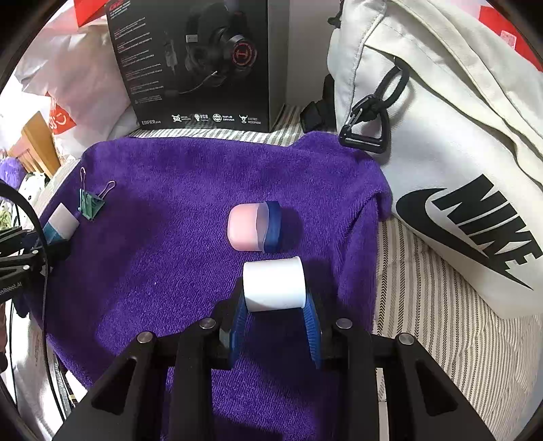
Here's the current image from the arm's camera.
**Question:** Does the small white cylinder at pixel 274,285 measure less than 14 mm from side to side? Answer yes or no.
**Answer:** No

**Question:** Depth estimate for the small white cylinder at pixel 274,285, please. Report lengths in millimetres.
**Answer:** Roughly 103 mm

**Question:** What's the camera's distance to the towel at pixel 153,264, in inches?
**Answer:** Roughly 5.3 in

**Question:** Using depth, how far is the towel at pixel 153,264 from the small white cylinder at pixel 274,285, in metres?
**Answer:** Roughly 0.095 m

